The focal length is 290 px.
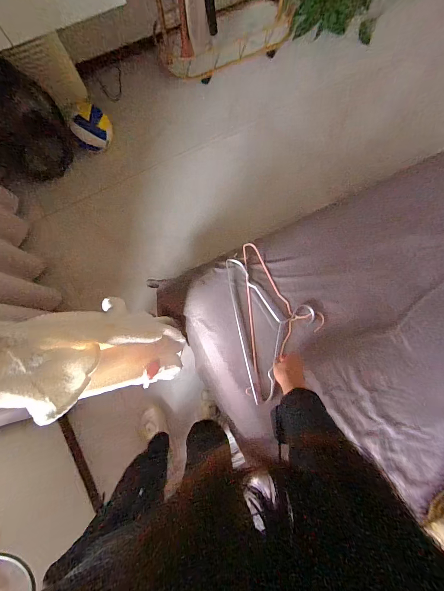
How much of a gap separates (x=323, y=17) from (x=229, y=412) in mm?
2040

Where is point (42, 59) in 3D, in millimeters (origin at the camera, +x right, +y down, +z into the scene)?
(-732, -965, 1170)

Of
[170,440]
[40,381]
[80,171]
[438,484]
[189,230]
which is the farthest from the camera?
[189,230]

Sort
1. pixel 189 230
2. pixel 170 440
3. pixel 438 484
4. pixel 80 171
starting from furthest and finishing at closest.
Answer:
pixel 189 230 → pixel 80 171 → pixel 170 440 → pixel 438 484

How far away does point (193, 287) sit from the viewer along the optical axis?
0.819 meters

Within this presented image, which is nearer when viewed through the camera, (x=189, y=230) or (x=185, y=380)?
(x=185, y=380)

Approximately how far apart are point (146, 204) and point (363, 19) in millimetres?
1534

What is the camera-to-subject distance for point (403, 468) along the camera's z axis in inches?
29.46

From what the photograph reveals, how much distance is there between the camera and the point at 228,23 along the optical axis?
1641mm

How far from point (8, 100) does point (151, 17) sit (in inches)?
28.44

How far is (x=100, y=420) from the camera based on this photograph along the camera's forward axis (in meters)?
1.226

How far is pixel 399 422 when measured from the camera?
2.530ft

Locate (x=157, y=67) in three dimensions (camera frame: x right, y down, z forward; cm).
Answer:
(-32.5, -116.0, 145.3)

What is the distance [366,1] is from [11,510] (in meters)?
2.595

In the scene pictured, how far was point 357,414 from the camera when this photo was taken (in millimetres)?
765

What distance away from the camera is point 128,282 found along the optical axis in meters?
1.786

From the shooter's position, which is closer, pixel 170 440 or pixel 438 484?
pixel 438 484

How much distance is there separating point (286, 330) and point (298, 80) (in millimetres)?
1562

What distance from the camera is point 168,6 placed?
1249 mm

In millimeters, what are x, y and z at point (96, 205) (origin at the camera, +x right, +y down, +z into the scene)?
(-702, -504, 1597)

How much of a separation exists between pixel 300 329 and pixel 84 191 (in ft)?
4.515

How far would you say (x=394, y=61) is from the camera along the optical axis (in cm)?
171.8

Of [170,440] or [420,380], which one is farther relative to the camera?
[170,440]
